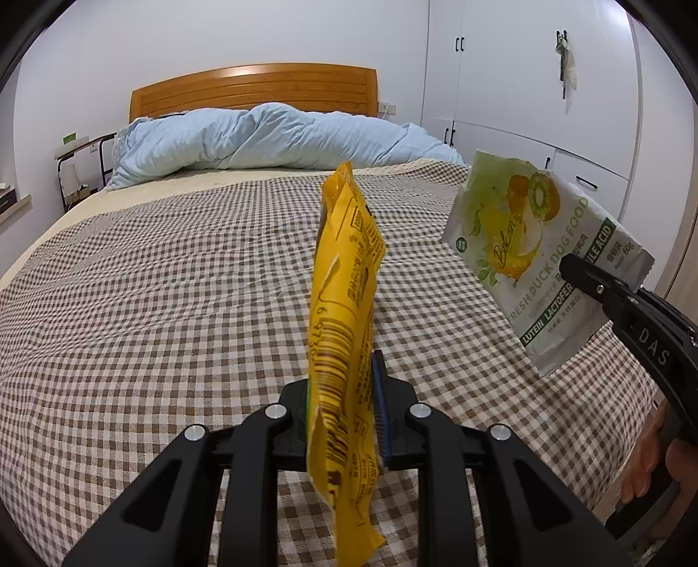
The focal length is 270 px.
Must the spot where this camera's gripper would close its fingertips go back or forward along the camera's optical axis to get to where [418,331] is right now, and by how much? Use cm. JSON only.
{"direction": "forward", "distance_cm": 9.8}

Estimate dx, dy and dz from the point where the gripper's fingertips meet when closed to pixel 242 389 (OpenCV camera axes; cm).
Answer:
(-7.0, 3.0, 3.4)

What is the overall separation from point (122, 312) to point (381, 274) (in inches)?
11.71

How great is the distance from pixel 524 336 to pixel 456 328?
80 mm

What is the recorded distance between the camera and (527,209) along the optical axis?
150 millimetres

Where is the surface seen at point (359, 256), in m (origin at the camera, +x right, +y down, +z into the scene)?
(0.005, -0.015, 0.102)

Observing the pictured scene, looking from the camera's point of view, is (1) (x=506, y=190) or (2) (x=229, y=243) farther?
(2) (x=229, y=243)

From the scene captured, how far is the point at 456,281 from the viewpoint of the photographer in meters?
0.30

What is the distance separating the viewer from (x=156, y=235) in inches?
14.61

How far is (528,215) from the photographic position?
15.0cm

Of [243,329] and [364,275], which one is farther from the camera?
[243,329]

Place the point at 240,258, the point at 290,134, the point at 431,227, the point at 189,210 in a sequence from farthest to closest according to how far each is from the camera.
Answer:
the point at 290,134, the point at 189,210, the point at 431,227, the point at 240,258

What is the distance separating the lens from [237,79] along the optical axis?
123.0 cm

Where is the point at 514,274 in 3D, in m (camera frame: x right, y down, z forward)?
(0.122, -0.014, 0.168)

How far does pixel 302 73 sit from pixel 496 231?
6.250 feet

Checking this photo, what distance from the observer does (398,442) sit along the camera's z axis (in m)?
0.07

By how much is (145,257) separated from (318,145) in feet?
2.01

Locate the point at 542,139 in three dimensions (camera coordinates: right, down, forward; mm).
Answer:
(992, -784, 911)

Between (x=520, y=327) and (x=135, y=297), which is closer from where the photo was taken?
(x=520, y=327)

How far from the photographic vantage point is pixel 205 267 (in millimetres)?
295

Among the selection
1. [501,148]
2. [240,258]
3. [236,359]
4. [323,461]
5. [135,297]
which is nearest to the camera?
[323,461]

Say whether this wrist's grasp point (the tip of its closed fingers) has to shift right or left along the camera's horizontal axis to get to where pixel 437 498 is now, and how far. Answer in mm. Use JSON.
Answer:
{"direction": "right", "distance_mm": 20}

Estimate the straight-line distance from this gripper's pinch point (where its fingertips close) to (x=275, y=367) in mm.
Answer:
75

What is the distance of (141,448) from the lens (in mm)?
111

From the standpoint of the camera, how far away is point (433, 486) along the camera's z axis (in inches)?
1.83

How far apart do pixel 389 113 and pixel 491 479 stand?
2.25 meters
